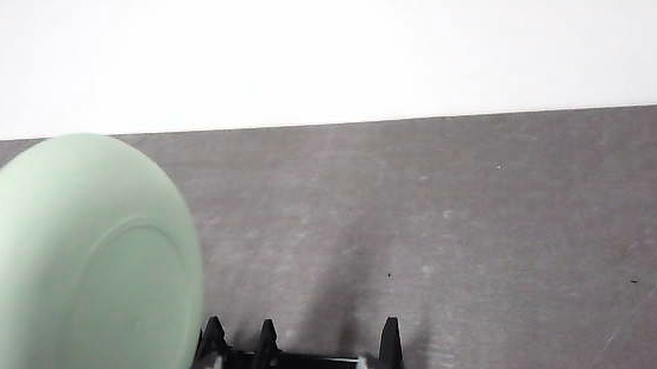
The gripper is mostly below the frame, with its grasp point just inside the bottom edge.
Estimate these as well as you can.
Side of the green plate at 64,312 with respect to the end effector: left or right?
Left, I think.
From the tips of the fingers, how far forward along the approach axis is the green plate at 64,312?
It's 0.140 metres.
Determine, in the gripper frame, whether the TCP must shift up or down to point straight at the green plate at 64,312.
It's down in the gripper's frame.
